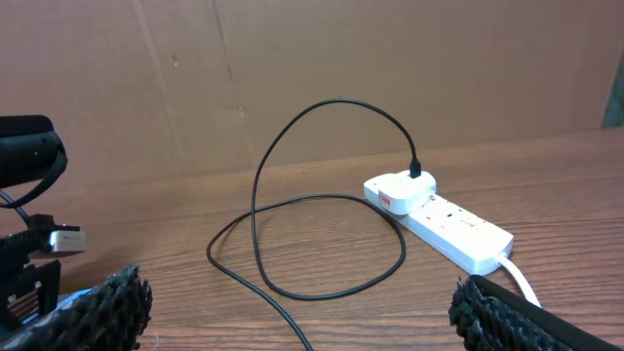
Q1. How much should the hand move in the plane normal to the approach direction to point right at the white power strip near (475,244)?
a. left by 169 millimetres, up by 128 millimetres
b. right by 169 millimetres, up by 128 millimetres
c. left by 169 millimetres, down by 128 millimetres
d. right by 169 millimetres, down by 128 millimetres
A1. d.

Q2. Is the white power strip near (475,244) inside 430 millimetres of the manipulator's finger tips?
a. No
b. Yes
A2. b.

